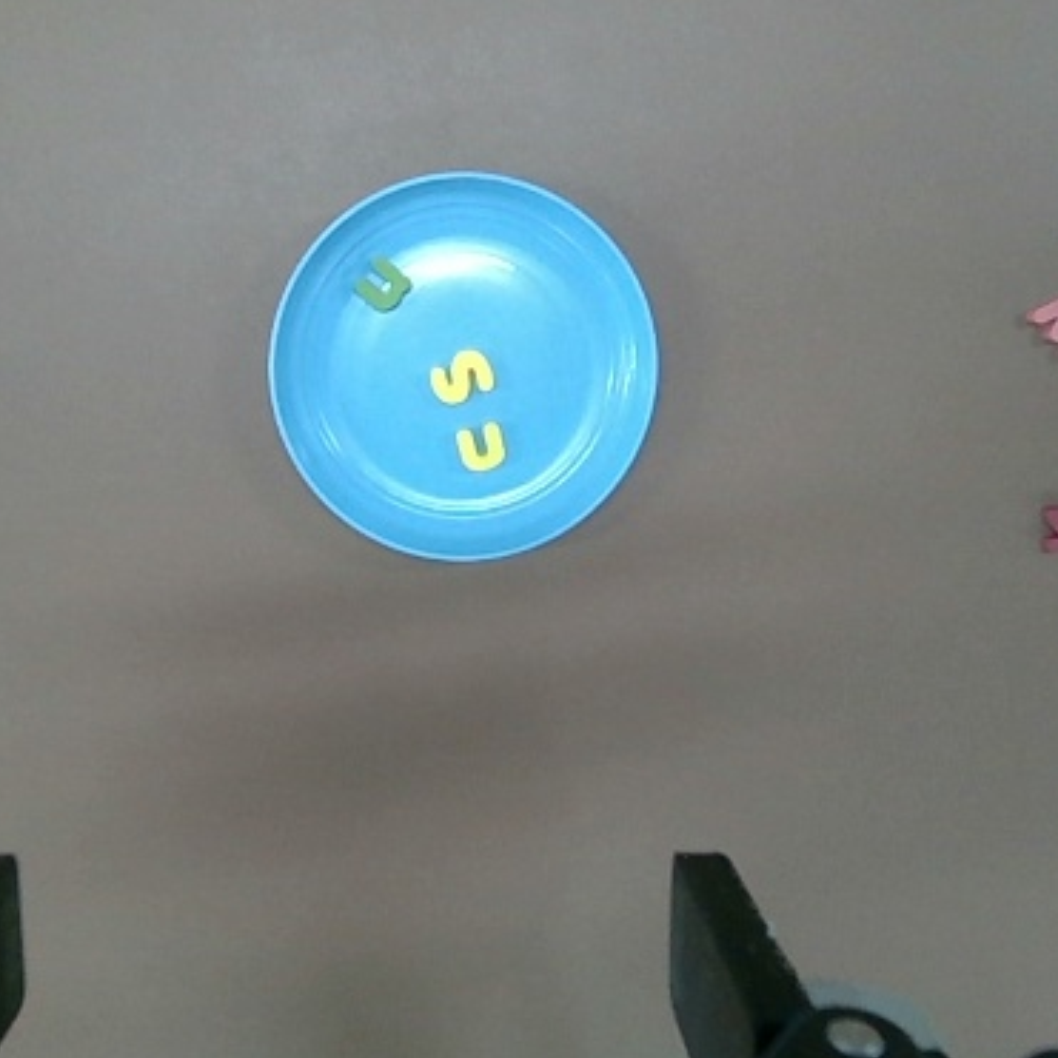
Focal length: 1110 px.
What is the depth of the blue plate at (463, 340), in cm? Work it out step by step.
Actual span ~ 19.6 cm
Opposite edges: (464, 175), (464, 560)
Span in pixels = 560 - 175 = 385 px
Distance from the camera = focal length * actual span / span in pixels = 1110 * 19.6 / 385 = 56.5 cm
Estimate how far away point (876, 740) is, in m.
0.61
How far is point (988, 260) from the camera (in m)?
0.58
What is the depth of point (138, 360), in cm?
58.5
